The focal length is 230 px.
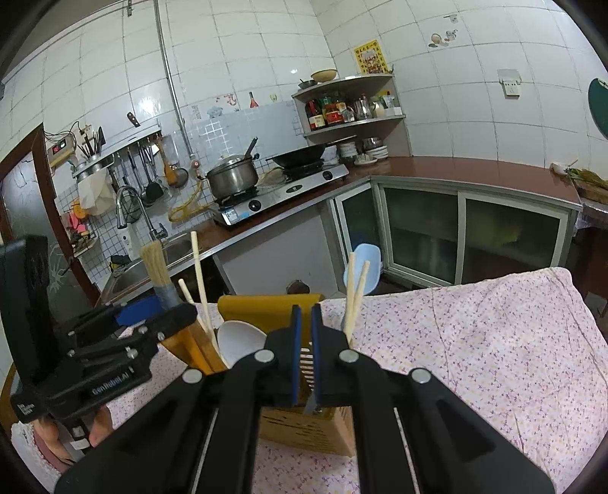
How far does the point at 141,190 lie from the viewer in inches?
40.53

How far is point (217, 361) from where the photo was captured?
19.5cm

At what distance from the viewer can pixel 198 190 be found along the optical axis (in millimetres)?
1256

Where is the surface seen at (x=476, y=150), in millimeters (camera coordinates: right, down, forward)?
(1073, -619, 1073)

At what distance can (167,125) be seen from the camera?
1075mm

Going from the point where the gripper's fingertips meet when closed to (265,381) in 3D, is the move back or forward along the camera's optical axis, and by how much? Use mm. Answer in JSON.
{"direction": "back", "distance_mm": 59}

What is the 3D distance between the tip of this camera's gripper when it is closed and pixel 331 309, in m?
0.284

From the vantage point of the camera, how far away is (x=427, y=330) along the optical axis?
0.962 ft

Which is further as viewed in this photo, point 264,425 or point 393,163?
point 393,163

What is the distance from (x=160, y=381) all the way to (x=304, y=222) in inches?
37.63

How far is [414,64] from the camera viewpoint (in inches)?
41.69

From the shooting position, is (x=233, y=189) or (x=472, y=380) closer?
(x=472, y=380)

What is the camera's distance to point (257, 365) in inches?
2.90

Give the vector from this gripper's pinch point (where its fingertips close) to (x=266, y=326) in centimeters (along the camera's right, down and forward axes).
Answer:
(-3.7, 3.4, 7.5)

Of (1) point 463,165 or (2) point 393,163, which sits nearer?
(1) point 463,165

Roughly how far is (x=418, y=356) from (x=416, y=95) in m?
1.629

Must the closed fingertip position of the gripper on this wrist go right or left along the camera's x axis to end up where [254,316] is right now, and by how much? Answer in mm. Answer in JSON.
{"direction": "left", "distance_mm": 47}

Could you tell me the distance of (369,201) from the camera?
128.5 cm

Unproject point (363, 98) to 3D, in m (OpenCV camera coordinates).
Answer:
(0.405, -1.034, 1.329)

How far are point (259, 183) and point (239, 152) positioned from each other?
0.903 ft

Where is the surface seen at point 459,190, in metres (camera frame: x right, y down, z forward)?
(0.658, -0.251, 0.817)

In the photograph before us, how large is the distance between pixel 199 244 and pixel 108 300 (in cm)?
49.7

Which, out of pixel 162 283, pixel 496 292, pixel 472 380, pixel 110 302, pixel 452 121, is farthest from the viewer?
pixel 452 121

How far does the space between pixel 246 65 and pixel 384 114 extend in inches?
40.19

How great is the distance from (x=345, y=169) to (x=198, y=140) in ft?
2.955

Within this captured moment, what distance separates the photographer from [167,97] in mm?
1012

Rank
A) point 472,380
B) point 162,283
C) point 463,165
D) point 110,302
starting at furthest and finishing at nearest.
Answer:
point 463,165, point 110,302, point 472,380, point 162,283
